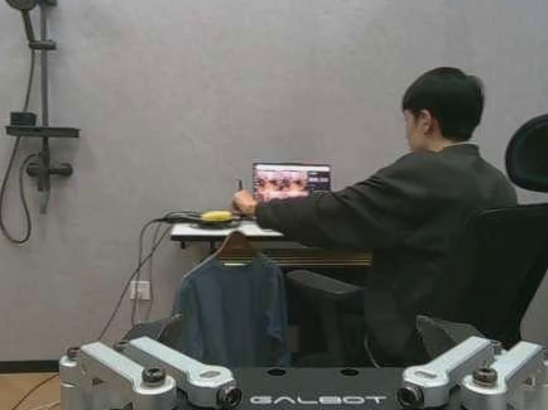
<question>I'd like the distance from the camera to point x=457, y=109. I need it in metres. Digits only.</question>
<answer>1.199</answer>
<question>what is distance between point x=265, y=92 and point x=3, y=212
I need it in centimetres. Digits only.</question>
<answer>128.5</answer>
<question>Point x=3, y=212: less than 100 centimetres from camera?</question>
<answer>no</answer>
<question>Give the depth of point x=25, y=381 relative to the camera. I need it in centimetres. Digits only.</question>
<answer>218.6</answer>
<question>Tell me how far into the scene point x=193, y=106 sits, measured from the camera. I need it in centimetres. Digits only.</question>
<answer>224.1</answer>
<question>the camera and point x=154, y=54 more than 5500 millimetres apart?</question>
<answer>no</answer>
